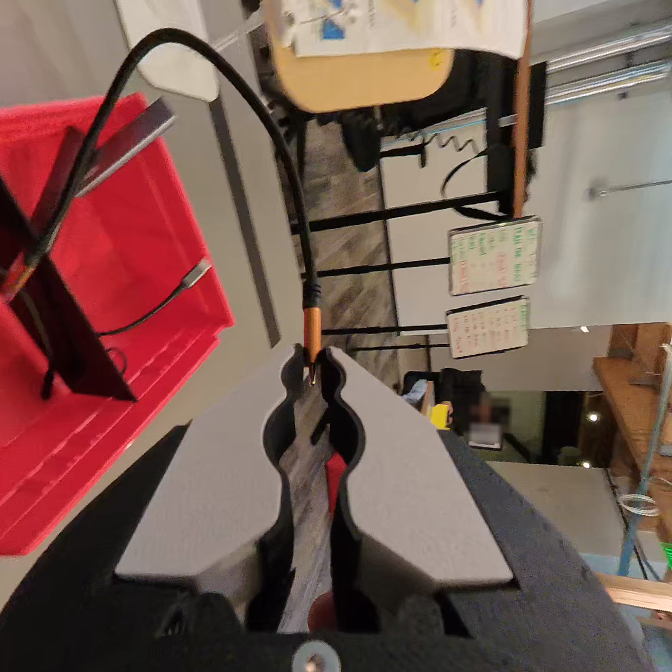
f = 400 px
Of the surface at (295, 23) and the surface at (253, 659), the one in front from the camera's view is the surface at (253, 659).
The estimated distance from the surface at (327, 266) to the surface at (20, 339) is 2840 mm.
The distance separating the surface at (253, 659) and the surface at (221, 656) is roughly 4 mm.
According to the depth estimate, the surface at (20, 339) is 317 mm from the camera.
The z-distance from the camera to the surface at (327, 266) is 3110 mm.
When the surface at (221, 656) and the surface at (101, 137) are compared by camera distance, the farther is the surface at (101, 137).
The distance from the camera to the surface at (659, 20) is 3693 mm.
